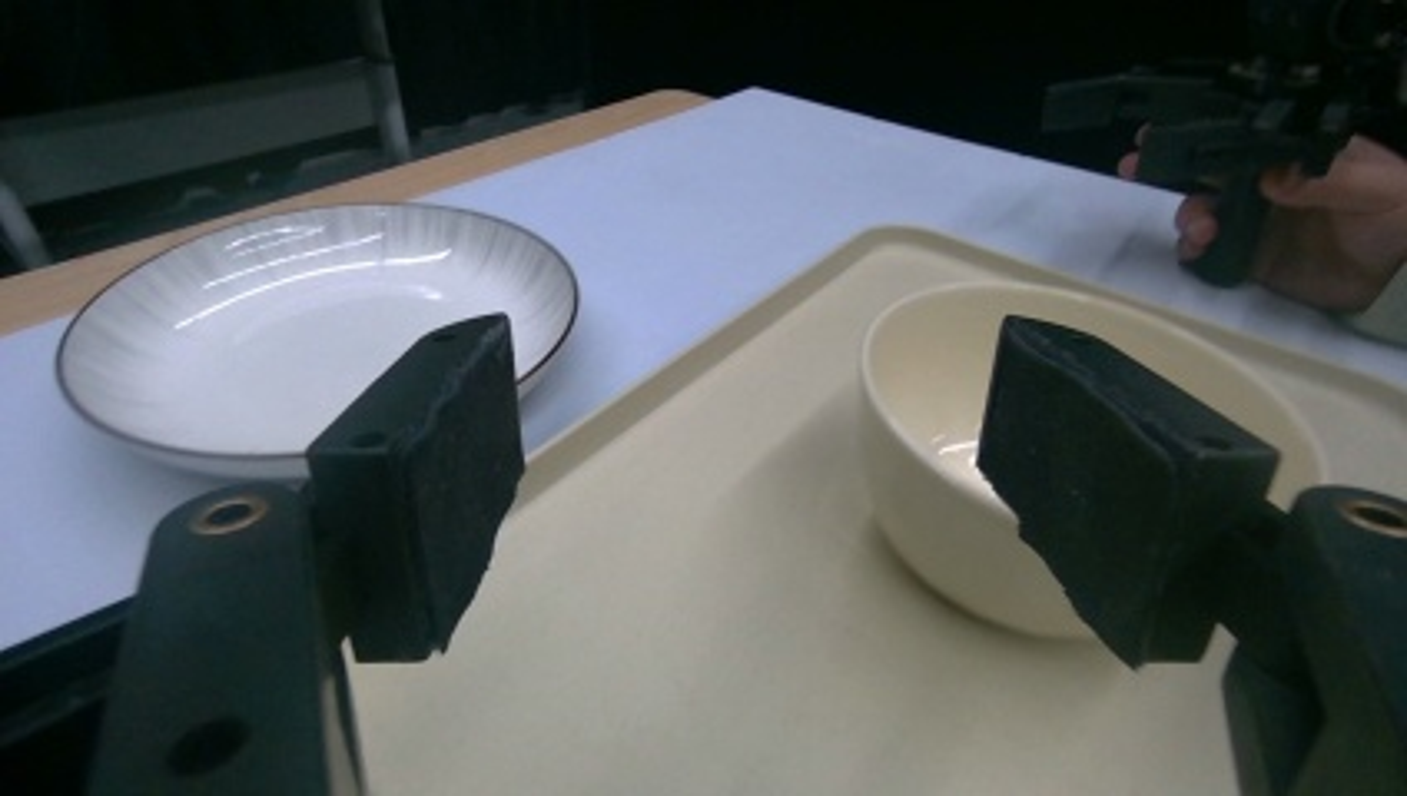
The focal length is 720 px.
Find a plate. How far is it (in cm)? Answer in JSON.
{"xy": [220, 353], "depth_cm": 28.7}
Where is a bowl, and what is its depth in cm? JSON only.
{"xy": [944, 522], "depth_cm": 19.2}
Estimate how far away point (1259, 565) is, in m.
0.069
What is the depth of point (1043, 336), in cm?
10.1
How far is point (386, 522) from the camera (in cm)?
7.3
